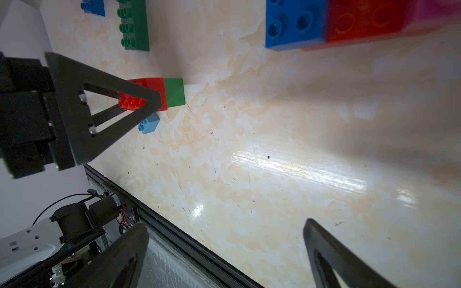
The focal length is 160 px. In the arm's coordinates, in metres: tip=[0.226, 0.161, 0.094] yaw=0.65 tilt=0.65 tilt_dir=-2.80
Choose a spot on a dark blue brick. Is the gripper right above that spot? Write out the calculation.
Dark blue brick: pixel (294, 25)
Spot straight below the gripper: (277, 172)
Gap right in the image ≈ 0.015 m
Gap up in the image ≈ 0.108 m
Image right, in the arm's axes = (cos(yaw), sin(yaw)) = (cos(0.65), sin(0.65)) = (0.796, 0.605)
Image up, in the arm's axes = (-sin(yaw), cos(yaw)) = (-0.605, 0.796)
Move = gap right · image right + gap up · image up = 0.015 · (0.796, 0.605) + 0.108 · (-0.605, 0.796) = (-0.053, 0.095) m
Target = tip + move = (0.226, 0.161) + (-0.053, 0.095) = (0.173, 0.256) m
Length of the move = √((-0.053)² + 0.095²) = 0.109 m
Lined up (within 0.02 m)? 0.109 ≥ 0.02, so no
